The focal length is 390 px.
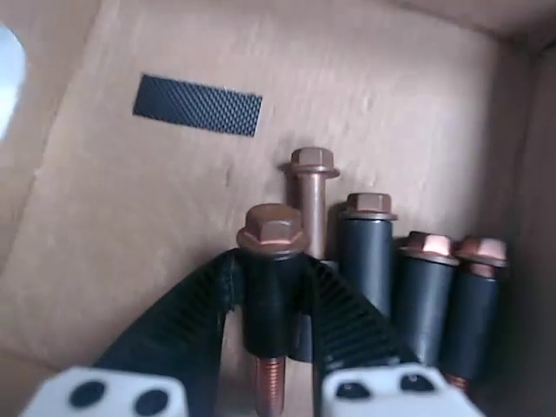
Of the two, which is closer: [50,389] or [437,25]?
[50,389]

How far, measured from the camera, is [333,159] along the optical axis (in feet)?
0.48

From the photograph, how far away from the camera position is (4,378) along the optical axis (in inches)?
5.80

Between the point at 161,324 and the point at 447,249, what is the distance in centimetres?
9.6

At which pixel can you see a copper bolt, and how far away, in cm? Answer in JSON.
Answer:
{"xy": [272, 228], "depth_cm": 11.6}

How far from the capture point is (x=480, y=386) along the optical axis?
0.447ft

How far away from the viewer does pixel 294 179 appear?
0.15 meters

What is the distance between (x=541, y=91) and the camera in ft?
0.49

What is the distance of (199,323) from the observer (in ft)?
0.31

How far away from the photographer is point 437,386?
2.99 inches

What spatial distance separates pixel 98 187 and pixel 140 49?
5.9 cm

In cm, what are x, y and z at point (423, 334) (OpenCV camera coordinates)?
(4.6, 4.2, 13.2)

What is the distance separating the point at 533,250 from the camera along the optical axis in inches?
5.16

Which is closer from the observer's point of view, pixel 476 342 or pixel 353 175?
pixel 476 342

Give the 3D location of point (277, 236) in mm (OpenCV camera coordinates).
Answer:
(-2, 8, 117)

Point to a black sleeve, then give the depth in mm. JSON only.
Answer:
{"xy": [272, 307], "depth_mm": 120}

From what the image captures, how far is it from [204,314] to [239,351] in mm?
55

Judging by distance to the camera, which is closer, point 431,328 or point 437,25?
point 431,328

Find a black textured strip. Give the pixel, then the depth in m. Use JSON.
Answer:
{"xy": [197, 105], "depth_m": 0.158}

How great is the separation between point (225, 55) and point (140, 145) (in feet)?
0.17
